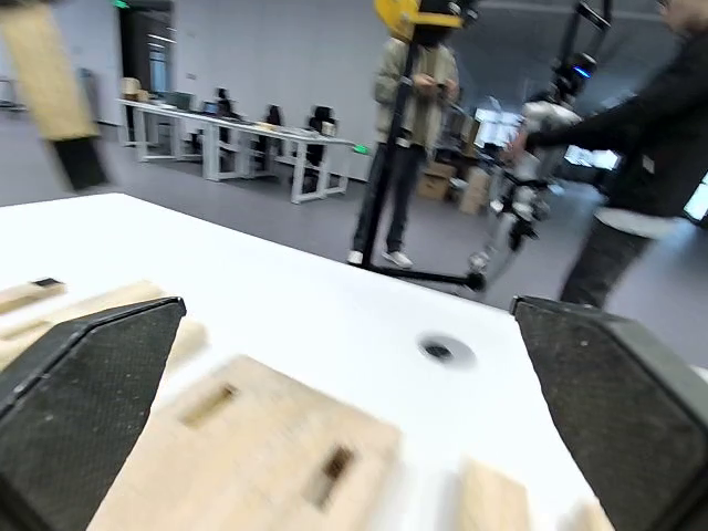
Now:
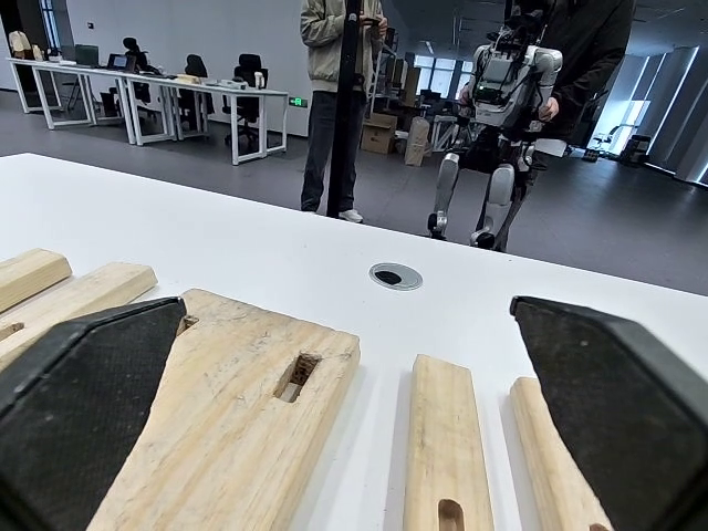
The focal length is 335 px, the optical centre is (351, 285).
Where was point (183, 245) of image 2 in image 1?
[238, 296]
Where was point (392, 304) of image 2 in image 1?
[438, 384]
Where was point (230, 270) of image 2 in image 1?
[278, 329]
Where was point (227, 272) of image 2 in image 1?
[275, 331]
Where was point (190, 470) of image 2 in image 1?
out of view
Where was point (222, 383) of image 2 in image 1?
[254, 474]
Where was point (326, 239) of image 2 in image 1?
[375, 301]
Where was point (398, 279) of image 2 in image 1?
[447, 356]
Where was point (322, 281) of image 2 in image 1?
[367, 350]
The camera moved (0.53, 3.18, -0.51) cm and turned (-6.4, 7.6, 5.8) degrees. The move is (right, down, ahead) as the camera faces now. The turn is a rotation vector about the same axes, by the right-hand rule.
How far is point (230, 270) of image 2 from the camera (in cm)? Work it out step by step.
In image 1: (278, 329)
Lens distortion: small
With the camera's turn undone = (278, 329) rotated by (6.4, -7.6, -5.8) degrees = (234, 302)
Disparity in y = 302 - 270 = 32 px
Pixels from centre = 302 - 285 = 17 px
Depth = (focal length * move down - pixels from centre * move ahead) / disparity = (335 * 3.18 - 17 * (-0.51)) / 32 = (1065.3 - (-8.67)) / 32 = 1073.97 / 32 = 33.6 cm
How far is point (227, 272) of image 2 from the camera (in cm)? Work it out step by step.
In image 1: (275, 331)
Lens distortion: small
With the camera's turn undone = (275, 331) rotated by (6.4, -7.6, -5.8) degrees = (231, 304)
Disparity in y = 304 - 272 = 32 px
Pixels from centre = 304 - 285 = 19 px
Depth = (focal length * move down - pixels from centre * move ahead) / disparity = (335 * 3.18 - 19 * (-0.51)) / 32 = (1065.3 - (-9.69)) / 32 = 1074.99 / 32 = 33.6 cm
